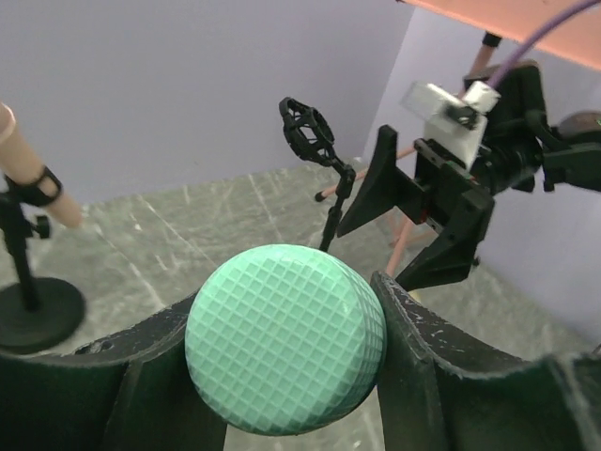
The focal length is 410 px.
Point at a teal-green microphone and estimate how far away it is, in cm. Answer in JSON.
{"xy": [286, 324], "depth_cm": 8.7}
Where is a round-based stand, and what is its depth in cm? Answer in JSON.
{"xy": [21, 331], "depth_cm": 48.0}
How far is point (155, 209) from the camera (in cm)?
73.2
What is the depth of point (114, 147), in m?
0.68
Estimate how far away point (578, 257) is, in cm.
77.3
